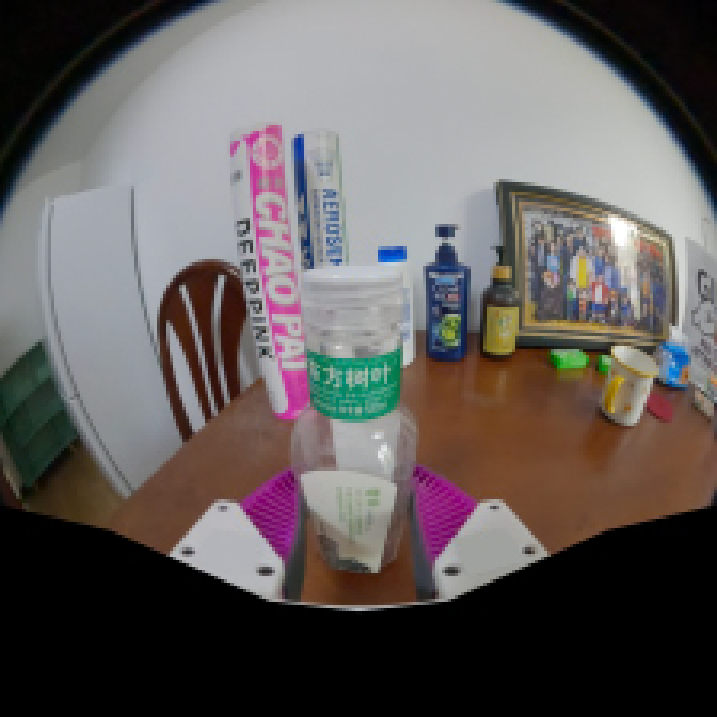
Camera-wise, point (513,408) or the worktop at (529,449), which is closer? Answer: worktop at (529,449)
what is distance between the worktop at (529,449) and point (513,408)
(in cm) Leave out the unit. Answer: 8.5
Roughly how far is point (404,123) from point (376,139) in the actual scene? (in cm) Leave out the unit. Answer: 8.0
I need to know which is nearer the camera, point (513,446) or point (404,123). Answer: point (513,446)
Which of the two, point (513,376) or point (417,171), is further from the camera? Answer: point (417,171)
need distance point (417,171) to point (142,459)
(in cm) Leave out the unit. Answer: 141.2
